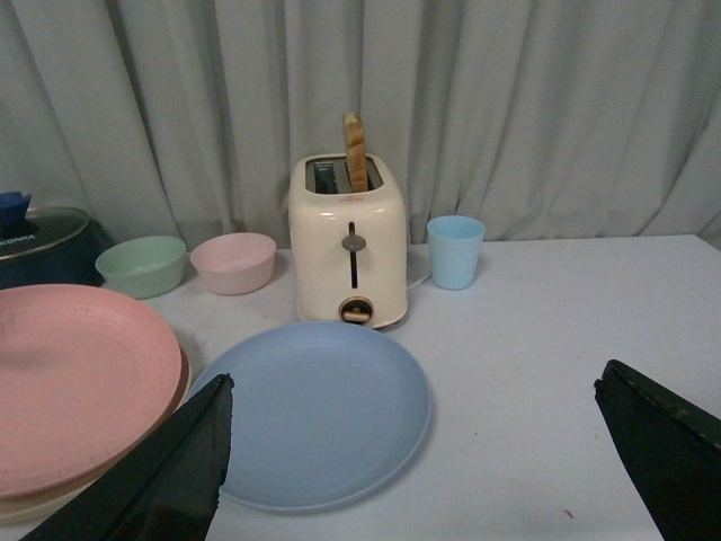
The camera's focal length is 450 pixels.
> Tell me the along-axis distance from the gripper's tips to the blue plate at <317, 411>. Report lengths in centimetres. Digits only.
23.2
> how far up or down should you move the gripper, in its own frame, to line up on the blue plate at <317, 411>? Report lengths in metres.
0.260 down
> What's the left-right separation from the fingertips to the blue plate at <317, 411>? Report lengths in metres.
0.051 to the left
